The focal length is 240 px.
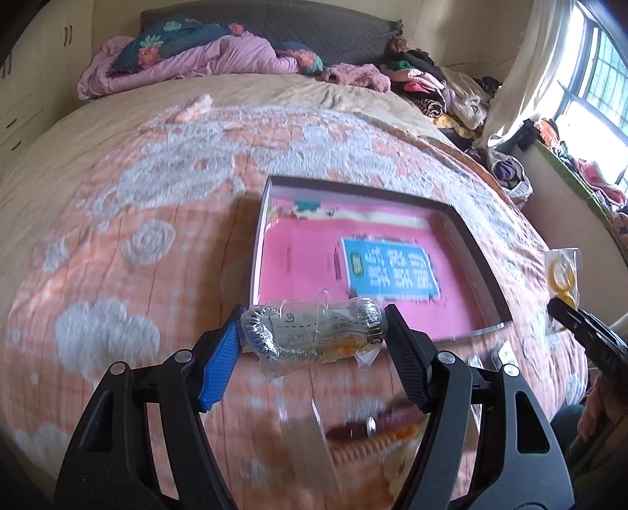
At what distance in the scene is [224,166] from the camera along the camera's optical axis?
363 mm

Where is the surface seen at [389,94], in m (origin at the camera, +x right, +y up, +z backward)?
(0.434, 0.892, -1.134)

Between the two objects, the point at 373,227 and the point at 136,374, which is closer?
the point at 136,374

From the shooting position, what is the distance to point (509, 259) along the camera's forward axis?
14.02 inches

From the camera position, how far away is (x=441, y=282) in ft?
0.940

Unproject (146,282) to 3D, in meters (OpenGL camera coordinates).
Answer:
(-0.178, -0.035, -0.212)

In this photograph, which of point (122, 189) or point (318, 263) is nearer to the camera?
point (318, 263)

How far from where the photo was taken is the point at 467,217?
41.5 cm

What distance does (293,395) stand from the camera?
0.176m

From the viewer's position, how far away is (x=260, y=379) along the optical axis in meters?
0.178

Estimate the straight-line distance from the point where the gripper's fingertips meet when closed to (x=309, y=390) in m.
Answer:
0.098

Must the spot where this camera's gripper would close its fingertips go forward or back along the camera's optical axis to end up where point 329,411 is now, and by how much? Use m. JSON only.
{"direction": "forward", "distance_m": 0.041}

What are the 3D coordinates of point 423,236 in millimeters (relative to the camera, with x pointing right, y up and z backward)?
(168, 21, -343)

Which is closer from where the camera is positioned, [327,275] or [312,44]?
[327,275]

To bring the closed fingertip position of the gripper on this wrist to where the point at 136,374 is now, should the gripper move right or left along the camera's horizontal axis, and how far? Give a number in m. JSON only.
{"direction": "left", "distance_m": 0.063}

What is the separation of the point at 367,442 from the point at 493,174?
5.313ft

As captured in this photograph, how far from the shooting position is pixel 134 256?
22.9 cm

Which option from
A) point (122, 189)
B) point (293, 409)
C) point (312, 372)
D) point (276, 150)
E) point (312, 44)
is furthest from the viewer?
point (312, 44)

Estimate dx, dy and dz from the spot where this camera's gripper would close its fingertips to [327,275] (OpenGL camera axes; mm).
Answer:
(15, 8, -130)

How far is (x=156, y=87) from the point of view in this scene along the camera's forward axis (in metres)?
0.802

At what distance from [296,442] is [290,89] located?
3.500ft

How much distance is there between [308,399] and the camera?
17.6cm

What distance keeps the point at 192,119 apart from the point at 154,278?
0.472 metres

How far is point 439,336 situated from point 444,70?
2.103 m

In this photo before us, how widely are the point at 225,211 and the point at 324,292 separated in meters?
0.161

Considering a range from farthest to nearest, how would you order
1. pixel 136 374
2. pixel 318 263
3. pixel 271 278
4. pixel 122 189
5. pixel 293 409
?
pixel 122 189 > pixel 318 263 > pixel 271 278 > pixel 293 409 > pixel 136 374

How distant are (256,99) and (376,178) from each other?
1.755ft
